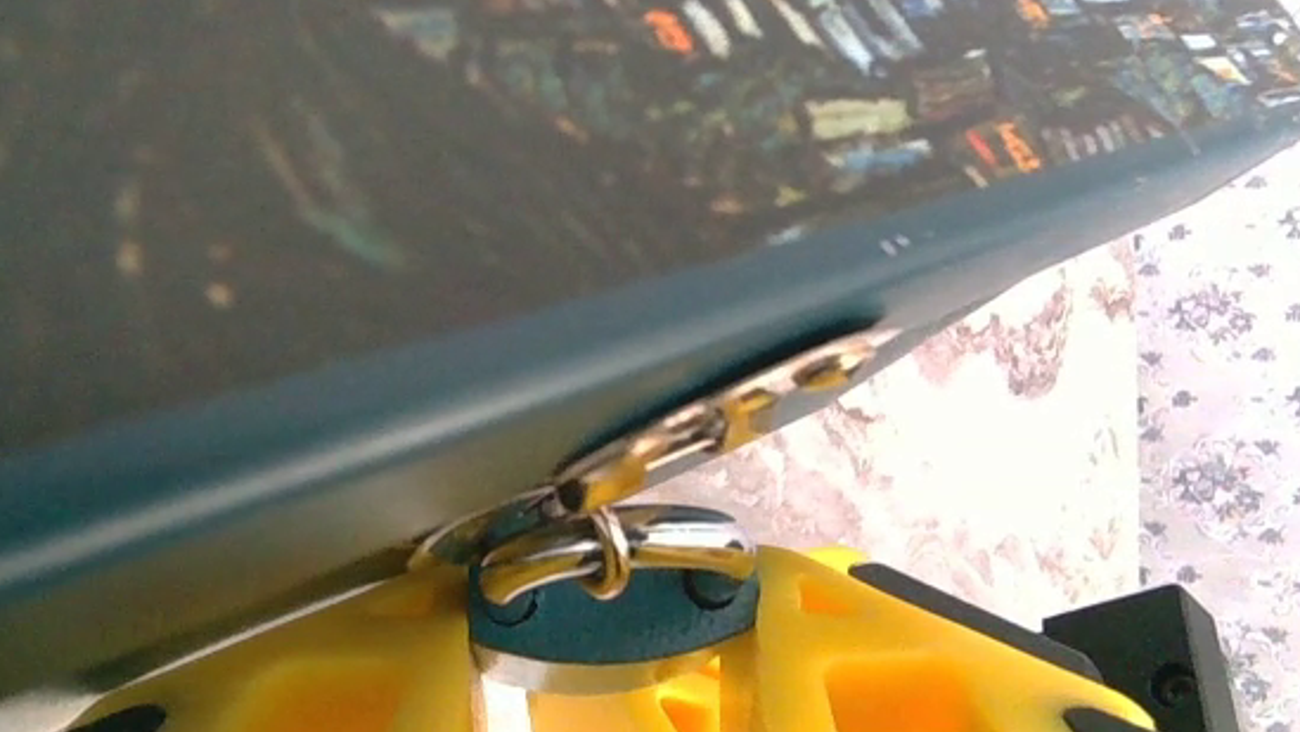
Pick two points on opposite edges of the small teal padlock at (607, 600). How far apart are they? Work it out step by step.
Actual size ≈ 2.5 cm
Endpoints: (469, 618), (756, 582)
Size in pixels = √((756 - 469)² + (618 - 582)²) = 289 px
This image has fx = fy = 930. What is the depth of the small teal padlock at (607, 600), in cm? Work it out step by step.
Distance = focal length · actual size / size in pixels = 930 · 2.5 / 289 = 8.0 cm
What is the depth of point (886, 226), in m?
0.06
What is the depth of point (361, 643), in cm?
7.3
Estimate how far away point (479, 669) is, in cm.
7.8
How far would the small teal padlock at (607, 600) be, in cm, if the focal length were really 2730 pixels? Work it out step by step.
Distance = focal length · actual size / size in pixels = 2730 · 2.5 / 289 = 23.6 cm
